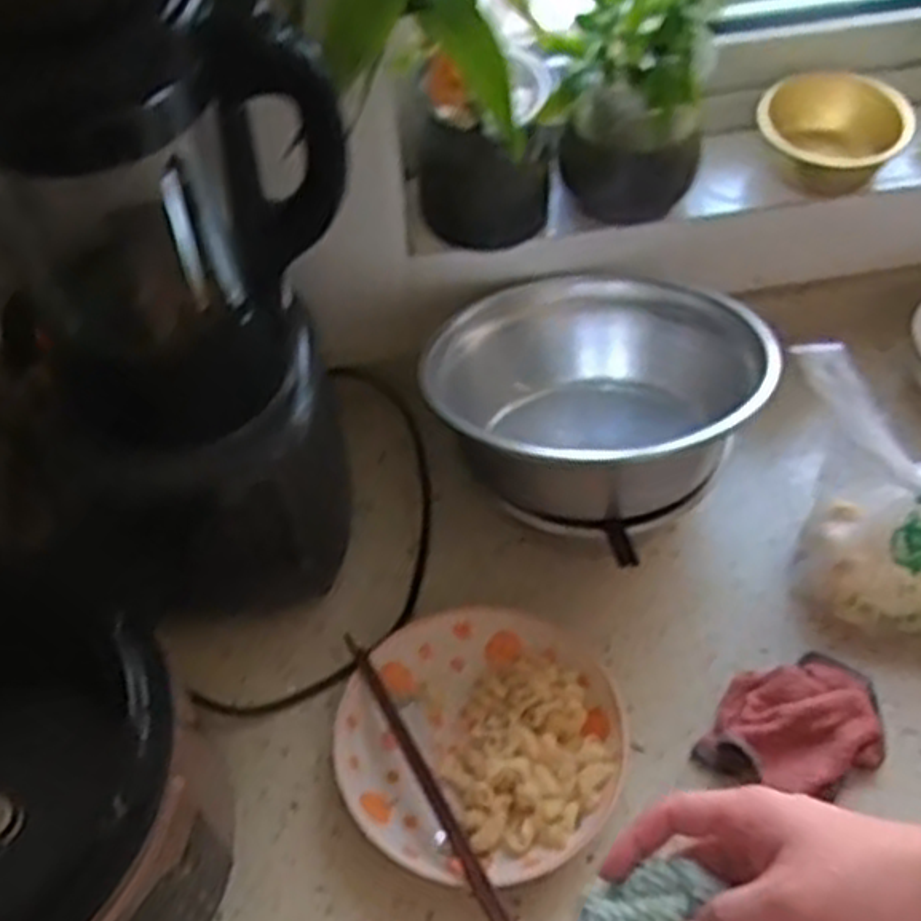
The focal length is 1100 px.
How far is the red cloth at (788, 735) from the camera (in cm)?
77.3
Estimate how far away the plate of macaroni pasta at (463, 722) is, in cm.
77.4
